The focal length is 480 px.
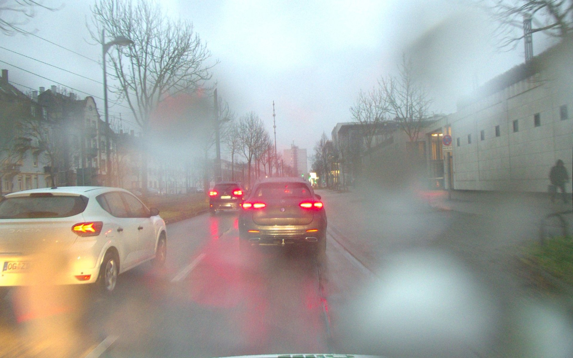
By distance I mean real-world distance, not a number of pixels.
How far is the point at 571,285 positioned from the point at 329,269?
443 centimetres

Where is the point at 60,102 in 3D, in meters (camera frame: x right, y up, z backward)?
(-16.49, 5.00, -34.46)

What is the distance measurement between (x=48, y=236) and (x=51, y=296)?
2.22ft

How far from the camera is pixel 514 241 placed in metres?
9.77

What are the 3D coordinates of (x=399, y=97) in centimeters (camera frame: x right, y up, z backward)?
(457, 318, -2036)

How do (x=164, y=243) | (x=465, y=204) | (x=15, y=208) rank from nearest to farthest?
(x=15, y=208)
(x=164, y=243)
(x=465, y=204)

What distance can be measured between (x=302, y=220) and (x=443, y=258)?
2692 millimetres

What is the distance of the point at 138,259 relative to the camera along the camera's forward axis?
767 cm

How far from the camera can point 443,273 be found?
24.8 feet

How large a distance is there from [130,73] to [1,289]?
49.5ft

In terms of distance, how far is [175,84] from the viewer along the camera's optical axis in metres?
21.6

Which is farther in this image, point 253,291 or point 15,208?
point 253,291

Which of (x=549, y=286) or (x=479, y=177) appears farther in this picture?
(x=479, y=177)

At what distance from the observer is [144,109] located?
20934 mm

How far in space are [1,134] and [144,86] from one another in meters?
52.8

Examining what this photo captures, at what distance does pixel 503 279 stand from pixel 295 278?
12.1 ft

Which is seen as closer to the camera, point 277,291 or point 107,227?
point 107,227

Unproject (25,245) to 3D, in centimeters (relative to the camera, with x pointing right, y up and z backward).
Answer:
(-295, -73, -535)

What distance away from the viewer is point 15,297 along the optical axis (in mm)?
5620

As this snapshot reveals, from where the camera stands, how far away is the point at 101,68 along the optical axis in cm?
1718

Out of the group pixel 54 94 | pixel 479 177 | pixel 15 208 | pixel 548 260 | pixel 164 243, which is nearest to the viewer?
pixel 15 208

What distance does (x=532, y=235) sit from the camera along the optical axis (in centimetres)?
1060

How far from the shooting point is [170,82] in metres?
19.8
